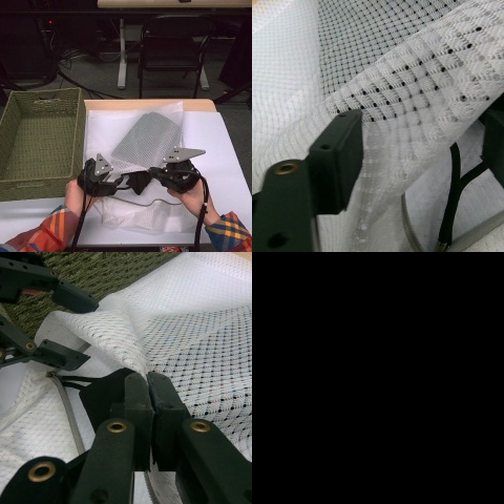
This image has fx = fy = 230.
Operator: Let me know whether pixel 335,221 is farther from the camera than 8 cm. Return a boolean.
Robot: true
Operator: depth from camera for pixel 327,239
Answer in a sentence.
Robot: It's about 15.2 cm away.
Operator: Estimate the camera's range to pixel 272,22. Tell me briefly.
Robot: Roughly 30.4 cm from the viewpoint.
